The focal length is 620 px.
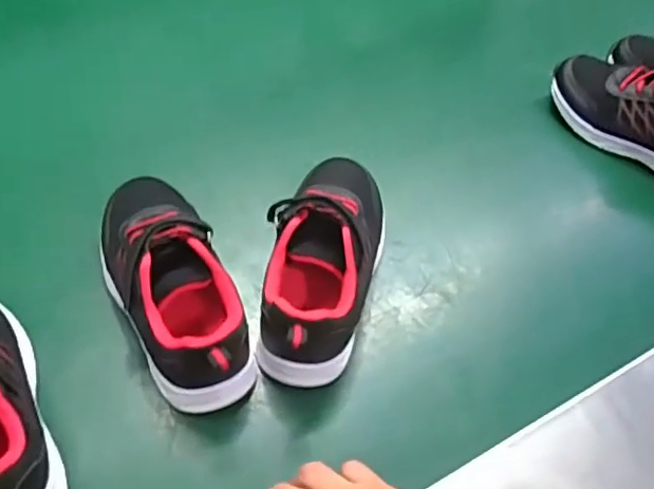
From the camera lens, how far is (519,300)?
501 millimetres

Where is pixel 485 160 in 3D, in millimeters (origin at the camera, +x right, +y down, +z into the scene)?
(153, -81, 601)

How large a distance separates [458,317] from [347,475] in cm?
17.9

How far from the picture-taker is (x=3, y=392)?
36.0cm

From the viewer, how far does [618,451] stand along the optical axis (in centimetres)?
39.3

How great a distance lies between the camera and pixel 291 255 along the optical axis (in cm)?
43.9

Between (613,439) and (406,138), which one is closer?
(613,439)

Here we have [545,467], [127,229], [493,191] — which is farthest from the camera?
[493,191]

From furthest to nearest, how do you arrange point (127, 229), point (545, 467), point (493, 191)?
point (493, 191) > point (127, 229) > point (545, 467)

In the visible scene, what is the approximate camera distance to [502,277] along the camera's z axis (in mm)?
515

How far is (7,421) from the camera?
1.161 ft

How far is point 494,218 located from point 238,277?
0.763ft

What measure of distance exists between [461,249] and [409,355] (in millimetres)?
108

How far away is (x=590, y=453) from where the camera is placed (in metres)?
0.39

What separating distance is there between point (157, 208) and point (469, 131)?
1.080ft

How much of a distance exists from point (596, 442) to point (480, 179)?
0.875ft

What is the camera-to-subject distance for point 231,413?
428 millimetres

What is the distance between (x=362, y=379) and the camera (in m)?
0.45

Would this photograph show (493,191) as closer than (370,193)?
No

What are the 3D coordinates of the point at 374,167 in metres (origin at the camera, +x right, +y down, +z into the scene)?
(0.043, -0.070, 0.569)

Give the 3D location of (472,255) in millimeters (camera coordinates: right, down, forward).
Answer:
(121, 9, 519)

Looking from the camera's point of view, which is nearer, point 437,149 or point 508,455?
point 508,455

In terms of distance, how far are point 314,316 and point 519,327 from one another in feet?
0.59
